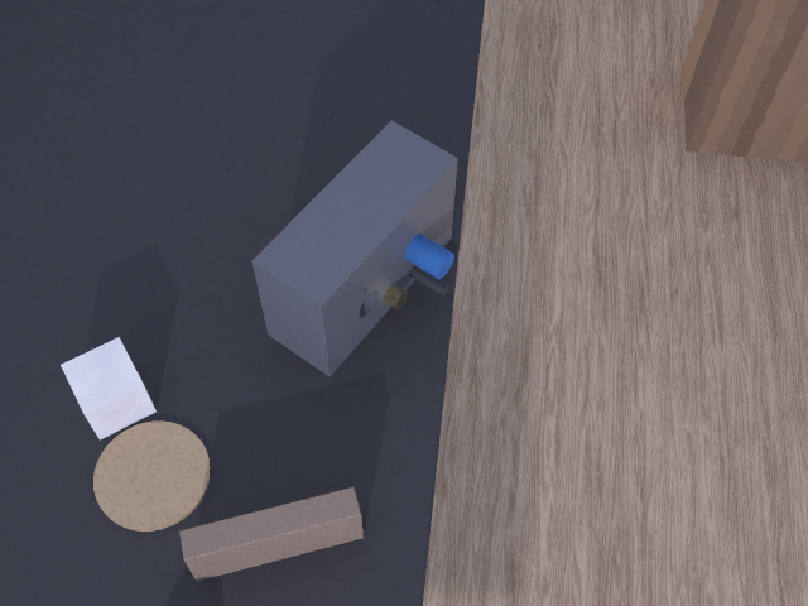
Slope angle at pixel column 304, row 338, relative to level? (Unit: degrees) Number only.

90

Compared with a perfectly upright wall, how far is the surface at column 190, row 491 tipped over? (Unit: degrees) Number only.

90

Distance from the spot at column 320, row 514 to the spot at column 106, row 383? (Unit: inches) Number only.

7.8

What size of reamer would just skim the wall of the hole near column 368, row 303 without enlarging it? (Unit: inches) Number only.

1.0

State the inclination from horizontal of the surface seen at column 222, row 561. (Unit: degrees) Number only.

90

